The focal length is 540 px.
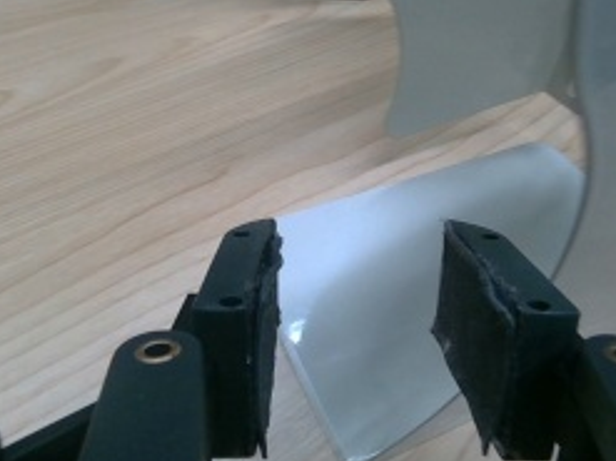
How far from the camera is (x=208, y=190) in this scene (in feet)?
0.64

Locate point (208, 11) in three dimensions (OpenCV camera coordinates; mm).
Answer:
(-53, -116, 287)

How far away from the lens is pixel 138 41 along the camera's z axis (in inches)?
10.29

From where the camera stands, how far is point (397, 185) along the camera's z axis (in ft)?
0.67

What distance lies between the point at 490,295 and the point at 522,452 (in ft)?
0.08

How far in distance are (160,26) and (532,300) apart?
251 millimetres

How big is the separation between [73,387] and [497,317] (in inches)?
4.39

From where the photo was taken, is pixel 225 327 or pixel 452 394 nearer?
pixel 225 327

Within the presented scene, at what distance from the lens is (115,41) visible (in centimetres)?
26.0

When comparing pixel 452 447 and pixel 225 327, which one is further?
pixel 452 447

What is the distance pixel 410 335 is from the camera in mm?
158

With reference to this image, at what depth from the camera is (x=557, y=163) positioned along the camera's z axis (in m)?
0.22

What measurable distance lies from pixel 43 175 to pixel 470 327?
16.3cm

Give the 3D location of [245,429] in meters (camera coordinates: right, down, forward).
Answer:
(-0.009, 0.029, 0.079)

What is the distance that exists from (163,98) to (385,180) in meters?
0.10

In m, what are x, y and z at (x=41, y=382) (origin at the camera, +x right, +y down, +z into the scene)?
(-0.070, 0.040, 0.140)

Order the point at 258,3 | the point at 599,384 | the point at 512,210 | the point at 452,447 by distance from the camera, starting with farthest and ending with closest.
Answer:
the point at 258,3
the point at 512,210
the point at 452,447
the point at 599,384

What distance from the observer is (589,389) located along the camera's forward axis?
66 millimetres

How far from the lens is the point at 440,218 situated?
192 mm

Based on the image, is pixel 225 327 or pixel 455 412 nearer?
pixel 225 327

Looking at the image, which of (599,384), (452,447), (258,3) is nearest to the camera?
(599,384)

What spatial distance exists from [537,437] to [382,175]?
138mm

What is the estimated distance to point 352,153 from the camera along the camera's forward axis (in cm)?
21.4
